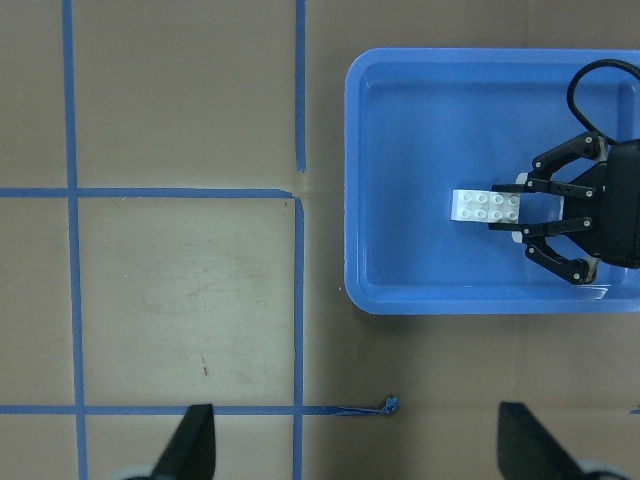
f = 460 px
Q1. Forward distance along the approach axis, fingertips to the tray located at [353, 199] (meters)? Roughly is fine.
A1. It's 0.31 meters.

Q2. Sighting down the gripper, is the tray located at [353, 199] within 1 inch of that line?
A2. No

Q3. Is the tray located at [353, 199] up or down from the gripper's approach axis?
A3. It's up in the gripper's frame.

